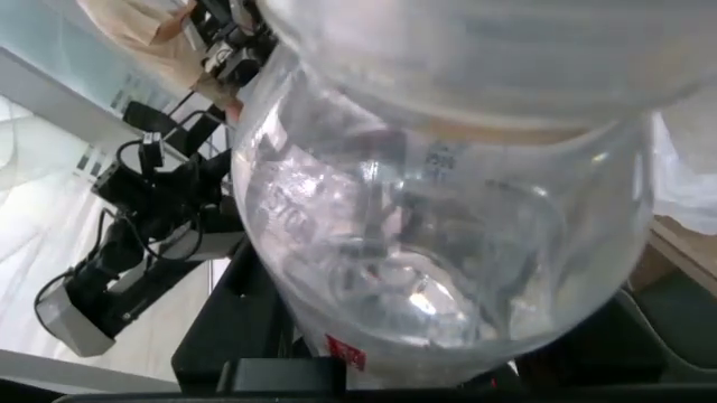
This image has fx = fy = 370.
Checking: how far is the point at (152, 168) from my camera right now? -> 485 mm
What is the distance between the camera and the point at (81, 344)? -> 479 mm
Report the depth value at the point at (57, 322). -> 461 mm
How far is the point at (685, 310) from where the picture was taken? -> 799 mm
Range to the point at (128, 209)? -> 469 mm
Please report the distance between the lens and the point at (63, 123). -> 1714 mm
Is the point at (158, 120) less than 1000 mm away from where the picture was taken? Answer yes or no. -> No
